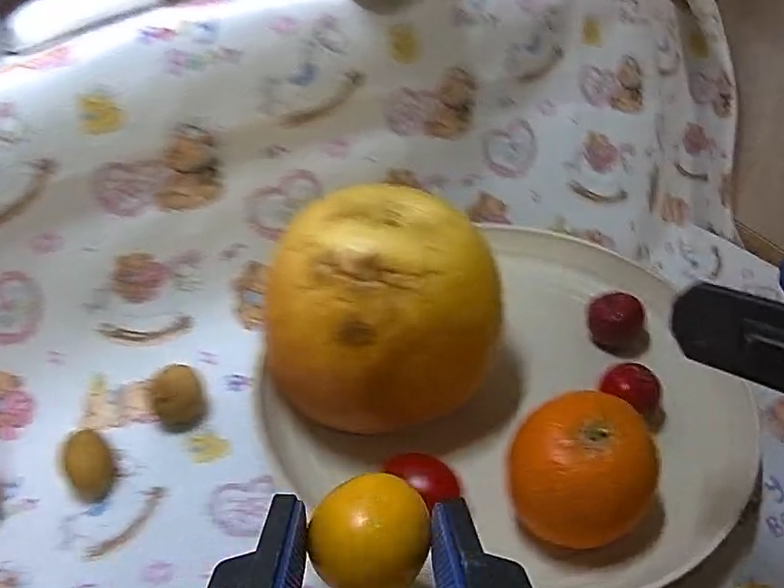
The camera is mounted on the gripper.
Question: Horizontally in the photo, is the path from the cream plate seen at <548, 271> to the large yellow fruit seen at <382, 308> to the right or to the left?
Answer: left

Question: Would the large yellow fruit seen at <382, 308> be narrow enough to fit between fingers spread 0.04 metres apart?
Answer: No

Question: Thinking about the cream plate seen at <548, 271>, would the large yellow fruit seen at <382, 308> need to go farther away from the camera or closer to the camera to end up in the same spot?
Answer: farther

